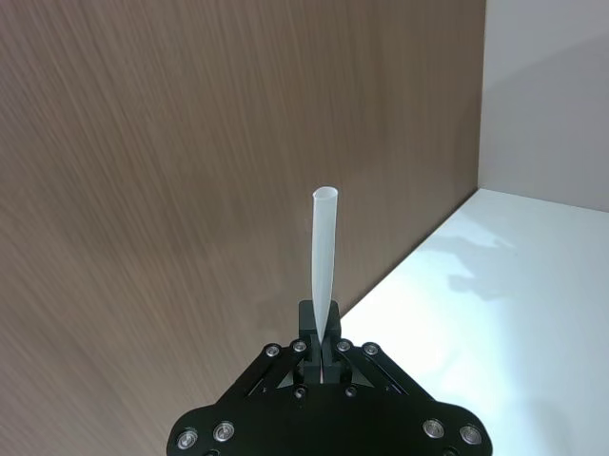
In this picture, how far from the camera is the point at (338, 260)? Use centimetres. ~49.4 cm
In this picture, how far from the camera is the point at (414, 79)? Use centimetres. ~50.5 cm
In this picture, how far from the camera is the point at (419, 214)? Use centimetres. ~61.7 cm
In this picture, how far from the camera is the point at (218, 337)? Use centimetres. ~38.3 cm
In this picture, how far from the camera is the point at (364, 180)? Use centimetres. ~48.9 cm
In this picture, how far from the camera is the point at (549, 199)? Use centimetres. ~67.2 cm
